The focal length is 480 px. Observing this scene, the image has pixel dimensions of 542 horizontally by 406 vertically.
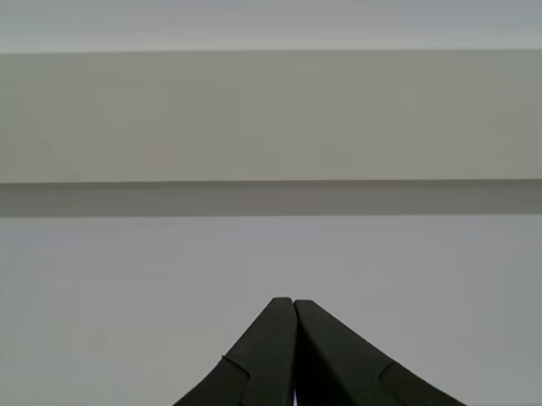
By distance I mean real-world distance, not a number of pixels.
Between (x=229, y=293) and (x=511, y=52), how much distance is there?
37.3 centimetres

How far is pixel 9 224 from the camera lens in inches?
20.79

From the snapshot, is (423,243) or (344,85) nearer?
(344,85)

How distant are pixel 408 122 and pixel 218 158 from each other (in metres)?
0.181

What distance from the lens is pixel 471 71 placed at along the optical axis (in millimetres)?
447

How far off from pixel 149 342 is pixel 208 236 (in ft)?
0.495

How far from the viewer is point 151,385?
57.3cm

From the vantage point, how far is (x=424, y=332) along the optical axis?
0.574 m

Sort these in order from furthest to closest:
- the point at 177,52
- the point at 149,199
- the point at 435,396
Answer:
the point at 149,199 → the point at 177,52 → the point at 435,396

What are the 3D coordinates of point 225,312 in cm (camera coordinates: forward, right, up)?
(56.1, -5.4, -12.9)

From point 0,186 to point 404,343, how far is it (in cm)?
49.7

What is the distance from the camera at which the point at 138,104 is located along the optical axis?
0.440 metres

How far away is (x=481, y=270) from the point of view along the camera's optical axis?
55.9 centimetres

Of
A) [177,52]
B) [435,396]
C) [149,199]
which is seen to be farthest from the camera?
[149,199]

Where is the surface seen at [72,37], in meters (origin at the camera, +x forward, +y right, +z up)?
(0.433, -0.179, 0.149)

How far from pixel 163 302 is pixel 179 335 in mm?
46

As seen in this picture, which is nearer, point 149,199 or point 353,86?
point 353,86

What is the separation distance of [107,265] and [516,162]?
44.6 cm

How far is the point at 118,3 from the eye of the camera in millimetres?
430

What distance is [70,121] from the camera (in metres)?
0.442

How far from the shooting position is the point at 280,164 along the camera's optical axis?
46.6 centimetres

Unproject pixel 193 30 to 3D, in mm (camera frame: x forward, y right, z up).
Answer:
(439, -70, 155)

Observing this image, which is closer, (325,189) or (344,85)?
(344,85)
